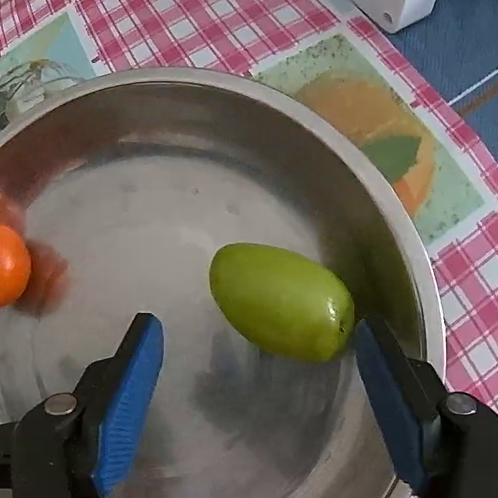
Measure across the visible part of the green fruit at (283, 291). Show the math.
Physical size ≈ 3.5 cm
Opposite edges: (261, 347), (298, 254)
Apparent size = √((298 − 261)² + (347 − 254)²) = 100 px
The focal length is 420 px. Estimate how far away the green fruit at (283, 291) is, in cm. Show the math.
Distance = focal length × physical size / apparent size = 420 × 3.5 / 100 = 14.7 cm
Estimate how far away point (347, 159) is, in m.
0.148
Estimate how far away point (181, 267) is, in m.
0.178
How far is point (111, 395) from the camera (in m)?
0.076
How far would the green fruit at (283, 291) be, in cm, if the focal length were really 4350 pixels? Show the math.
Distance = focal length × physical size / apparent size = 4350 × 3.5 / 100 = 152.2 cm
